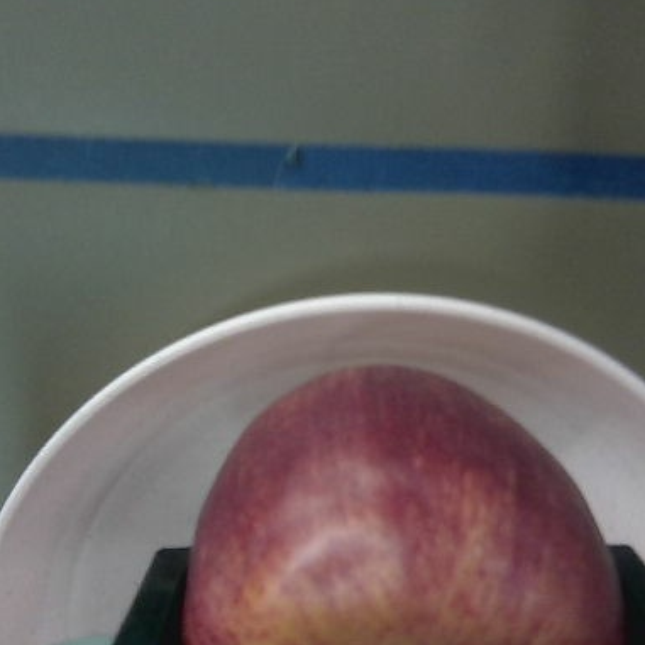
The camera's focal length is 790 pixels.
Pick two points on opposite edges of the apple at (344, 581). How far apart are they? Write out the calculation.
Actual span ≈ 6.5 cm
Endpoints: (187, 581), (617, 581)
Span in pixels = 617 − 187 = 430 px
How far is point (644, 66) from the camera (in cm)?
18.0
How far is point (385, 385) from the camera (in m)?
0.13
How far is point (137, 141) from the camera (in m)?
0.18
